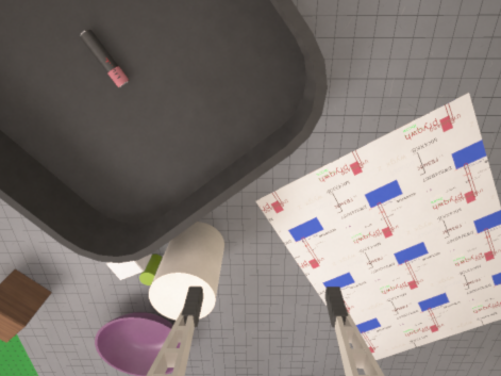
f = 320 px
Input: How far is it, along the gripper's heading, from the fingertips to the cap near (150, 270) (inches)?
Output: 5 in
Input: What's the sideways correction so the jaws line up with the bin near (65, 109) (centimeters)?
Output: 17 cm left
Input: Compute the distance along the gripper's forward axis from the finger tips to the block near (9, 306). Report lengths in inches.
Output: 5 in
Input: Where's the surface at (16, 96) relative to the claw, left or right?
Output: left
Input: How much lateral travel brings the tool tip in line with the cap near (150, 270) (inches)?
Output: 5 in left
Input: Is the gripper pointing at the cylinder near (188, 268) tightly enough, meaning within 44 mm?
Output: no
